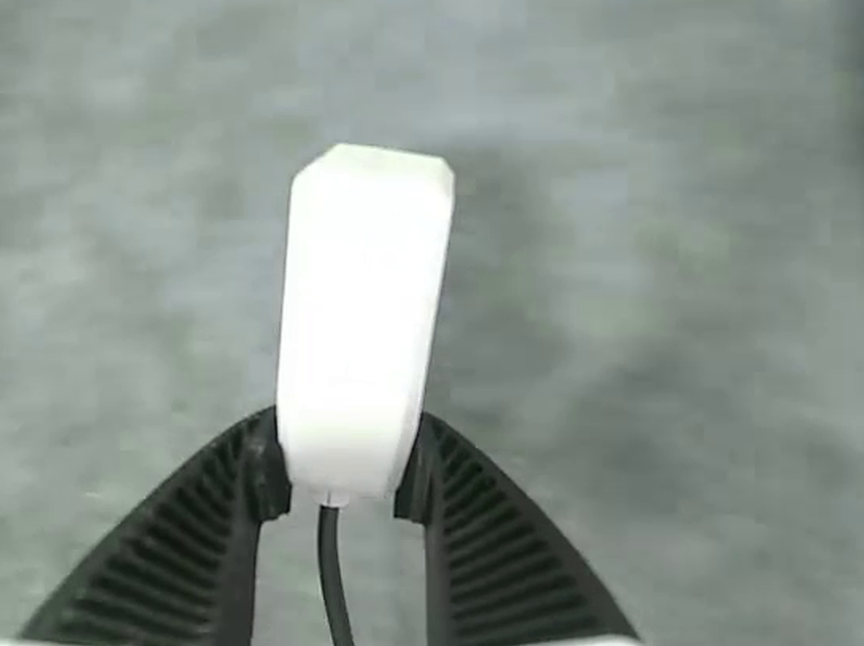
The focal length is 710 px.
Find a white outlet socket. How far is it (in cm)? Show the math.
Location: (360, 322)
Edge pixels: (331, 506), (379, 148)
Size in the image = sqrt((379 - 331)^2 + (506 - 148)^2) = 361 px
True size ≈ 6.1 cm
Distance = focal length * true size / size in the image = 710 * 6.1 / 361 = 12.0 cm
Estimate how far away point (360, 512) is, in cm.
16.2
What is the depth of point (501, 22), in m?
0.15
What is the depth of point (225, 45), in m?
0.14
